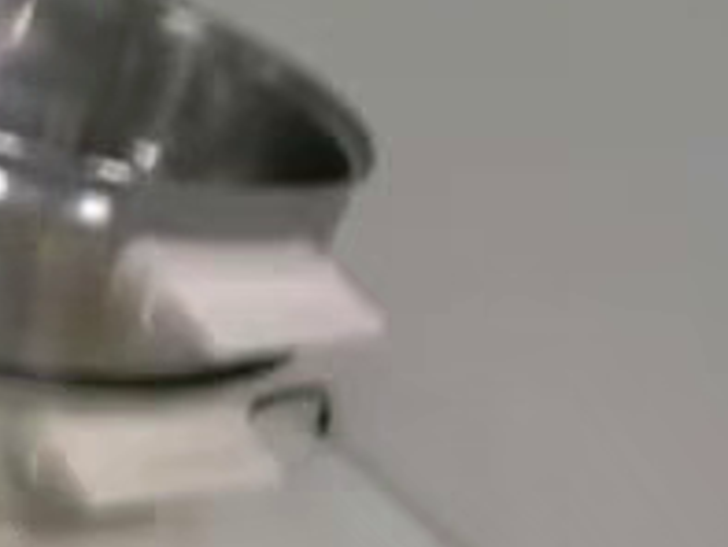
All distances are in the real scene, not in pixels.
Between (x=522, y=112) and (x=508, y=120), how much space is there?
0.034 ft

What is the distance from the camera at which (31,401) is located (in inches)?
14.71

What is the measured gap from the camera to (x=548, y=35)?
0.635m

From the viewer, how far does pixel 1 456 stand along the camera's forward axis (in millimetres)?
381

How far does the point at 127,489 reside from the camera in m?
0.375

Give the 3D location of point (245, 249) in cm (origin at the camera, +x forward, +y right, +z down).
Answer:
(38.8, -3.8, -0.7)

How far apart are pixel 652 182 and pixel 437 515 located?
20.0 cm

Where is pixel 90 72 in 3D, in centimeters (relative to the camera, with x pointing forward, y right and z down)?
(54.5, -12.3, -8.9)

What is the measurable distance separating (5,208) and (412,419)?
1.296 feet

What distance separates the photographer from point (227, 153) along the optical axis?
0.529 m

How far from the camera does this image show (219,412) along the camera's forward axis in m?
0.416

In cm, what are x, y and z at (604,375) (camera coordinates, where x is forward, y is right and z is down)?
(62.0, 12.2, 5.3)

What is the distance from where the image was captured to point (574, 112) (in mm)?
624

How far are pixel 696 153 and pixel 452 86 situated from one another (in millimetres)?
156

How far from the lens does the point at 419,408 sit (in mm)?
707

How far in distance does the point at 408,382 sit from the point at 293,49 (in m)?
0.224

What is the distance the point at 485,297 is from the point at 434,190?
0.071 meters

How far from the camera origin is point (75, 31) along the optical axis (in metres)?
0.545
